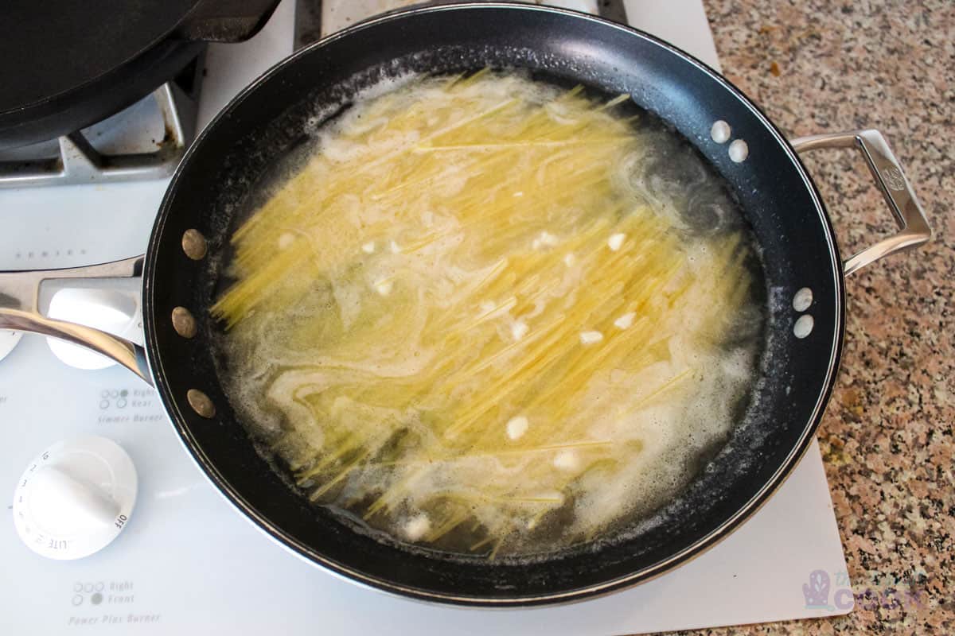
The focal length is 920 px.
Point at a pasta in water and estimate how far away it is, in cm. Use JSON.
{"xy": [491, 319], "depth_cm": 43.7}
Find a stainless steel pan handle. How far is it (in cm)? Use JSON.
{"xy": [887, 188], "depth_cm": 40.5}
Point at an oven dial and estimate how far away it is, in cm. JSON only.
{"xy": [75, 498], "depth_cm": 37.5}
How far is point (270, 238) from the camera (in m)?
0.45
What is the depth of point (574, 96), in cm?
48.7
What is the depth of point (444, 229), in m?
0.46
